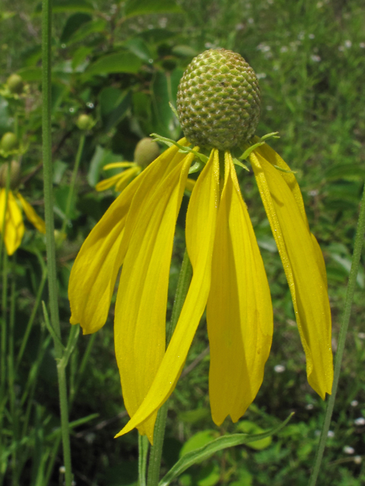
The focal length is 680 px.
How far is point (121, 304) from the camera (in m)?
0.115
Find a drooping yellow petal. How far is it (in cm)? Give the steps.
Location: (195, 291)
Endpoints: (138, 426), (216, 150)
Apparent size = √((216 − 138)² + (426 − 150)²) = 287 px
Physical size ≈ 4.5 cm
Depth = focal length × physical size / apparent size = 680 × 4.5 / 287 = 10.7 cm
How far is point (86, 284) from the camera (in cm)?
12.3
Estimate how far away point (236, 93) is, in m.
0.126
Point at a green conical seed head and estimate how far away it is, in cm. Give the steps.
Location: (218, 100)
Endpoints: (217, 148), (220, 48)
Apparent size = √((220 − 217)² + (148 − 48)²) = 100 px
Physical size ≈ 1.9 cm
Depth = focal length × physical size / apparent size = 680 × 1.9 / 100 = 12.9 cm
